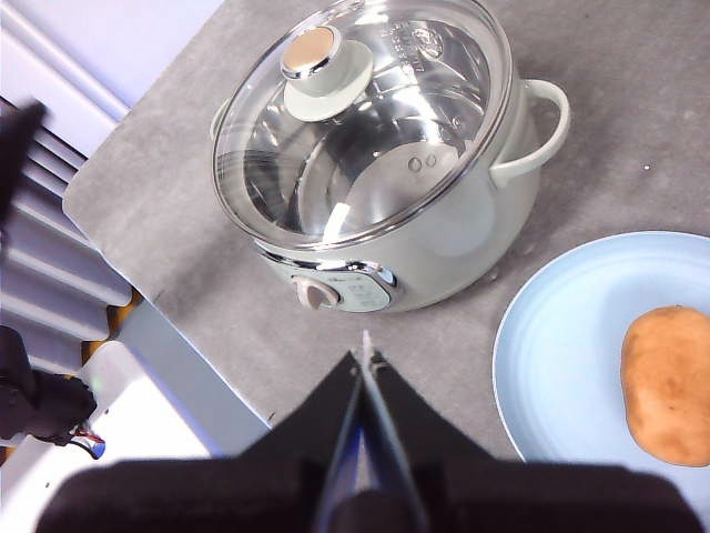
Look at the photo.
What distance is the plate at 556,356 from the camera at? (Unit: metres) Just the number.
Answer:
0.361
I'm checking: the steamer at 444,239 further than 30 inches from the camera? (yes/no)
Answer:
No
